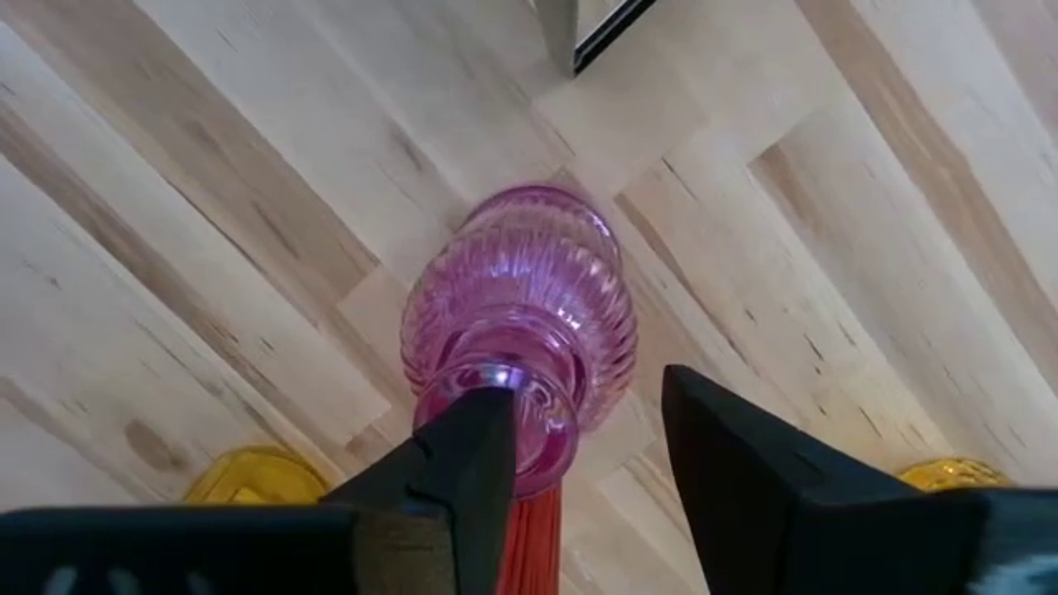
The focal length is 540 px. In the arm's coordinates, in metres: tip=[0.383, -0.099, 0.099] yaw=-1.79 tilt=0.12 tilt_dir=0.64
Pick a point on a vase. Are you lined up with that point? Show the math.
Vase: pixel (516, 337)
Going straight down, the gripper lands at: (593, 368)
Gap right in the picture ≈ -0.016 m
Gap up in the picture ≈ 0.010 m
Picture right, in the arm's axes = (cos(yaw), sin(yaw)) = (cos(-1.79), sin(-1.79)) = (-0.217, -0.976)
Picture up, in the arm's axes = (-sin(yaw), cos(yaw)) = (0.976, -0.217)
Move = gap right × picture right + gap up × picture up = -0.016 × (-0.217, -0.976) + 0.010 × (0.976, -0.217) = (0.013, 0.013) m
New position = tip + move = (0.383, -0.099) + (0.013, 0.013) = (0.396, -0.086) m
Distance to move = √(0.013² + 0.013²) = 0.018 m
Lined up (within 0.02 m)? 0.018 < 0.02, so yes
